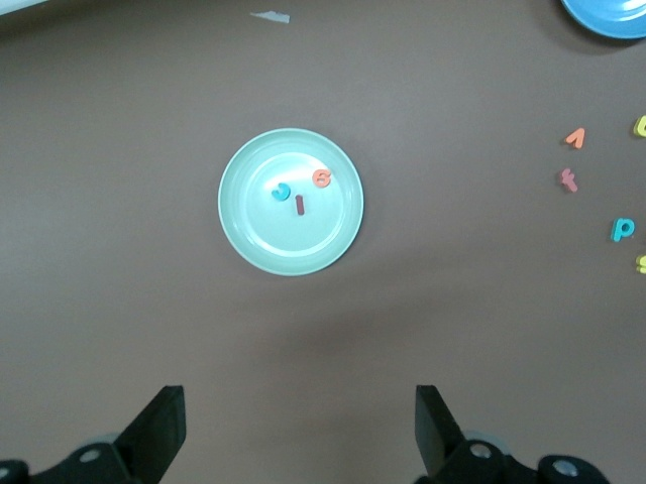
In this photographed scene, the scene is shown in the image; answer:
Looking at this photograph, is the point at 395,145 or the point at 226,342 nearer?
the point at 395,145

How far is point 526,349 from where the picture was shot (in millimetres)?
564

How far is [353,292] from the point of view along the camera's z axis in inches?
22.20

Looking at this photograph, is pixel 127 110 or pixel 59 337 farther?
pixel 59 337

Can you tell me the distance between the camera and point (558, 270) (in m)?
0.546

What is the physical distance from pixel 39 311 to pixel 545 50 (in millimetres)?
811

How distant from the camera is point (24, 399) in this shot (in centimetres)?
60.9

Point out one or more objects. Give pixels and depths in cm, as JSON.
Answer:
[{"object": "green plate", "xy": [243, 228], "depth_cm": 54.6}]

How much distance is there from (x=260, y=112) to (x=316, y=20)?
141 mm

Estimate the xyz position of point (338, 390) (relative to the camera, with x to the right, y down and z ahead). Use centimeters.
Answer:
(1.9, 21.6, 58.5)

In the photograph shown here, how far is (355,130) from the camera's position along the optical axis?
53.4 centimetres

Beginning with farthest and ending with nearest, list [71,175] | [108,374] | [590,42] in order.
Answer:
[108,374] > [71,175] > [590,42]

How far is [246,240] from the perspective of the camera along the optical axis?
1.796 feet

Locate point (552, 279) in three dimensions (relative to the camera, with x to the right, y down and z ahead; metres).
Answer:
(0.320, 0.047, 0.549)

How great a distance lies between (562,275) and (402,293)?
0.743 feet

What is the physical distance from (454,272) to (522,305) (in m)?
0.108

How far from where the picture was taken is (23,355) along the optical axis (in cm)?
59.9

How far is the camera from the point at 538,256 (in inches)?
21.47
